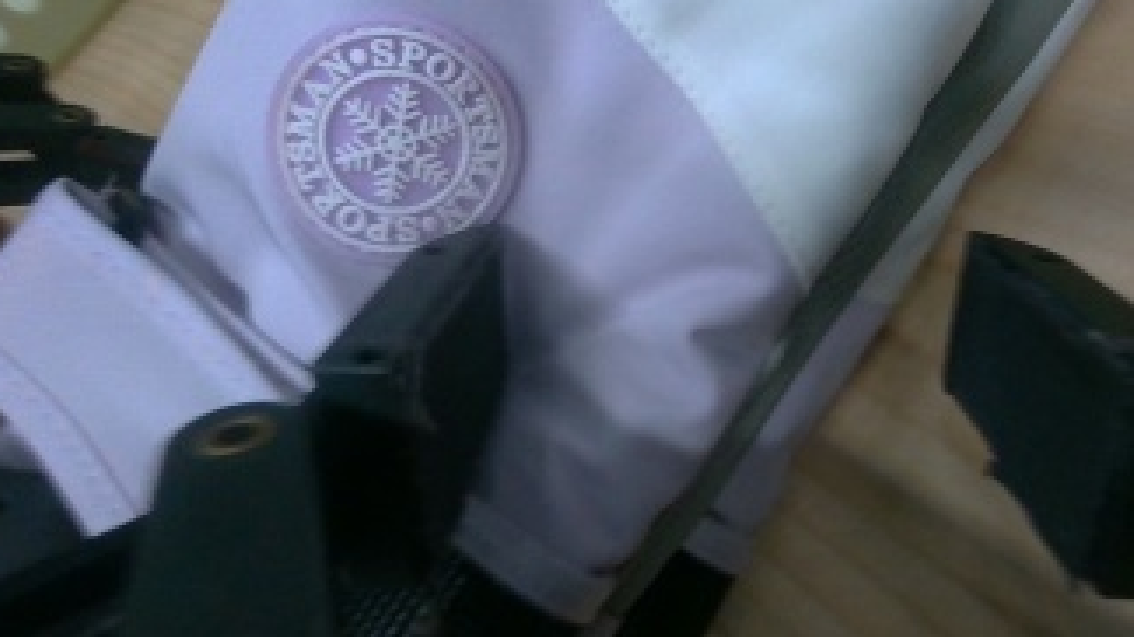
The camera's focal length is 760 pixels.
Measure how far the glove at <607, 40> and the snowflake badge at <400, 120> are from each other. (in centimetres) I get 2.8 cm.
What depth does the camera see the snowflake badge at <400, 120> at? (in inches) 3.8 in from the camera.
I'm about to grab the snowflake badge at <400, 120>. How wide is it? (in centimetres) Around 3.0 cm across.
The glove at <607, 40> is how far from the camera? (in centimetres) The camera is 9.6 cm from the glove at <607, 40>.
